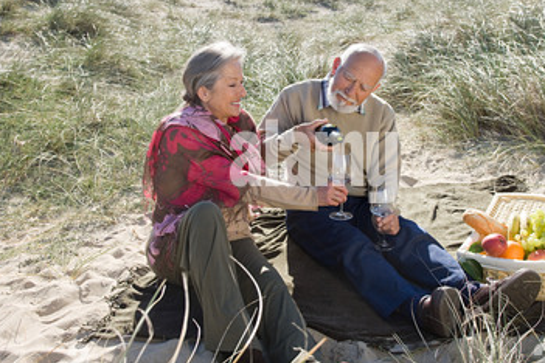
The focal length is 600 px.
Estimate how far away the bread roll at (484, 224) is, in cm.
351.4
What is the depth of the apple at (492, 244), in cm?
337.4
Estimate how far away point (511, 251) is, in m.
3.427
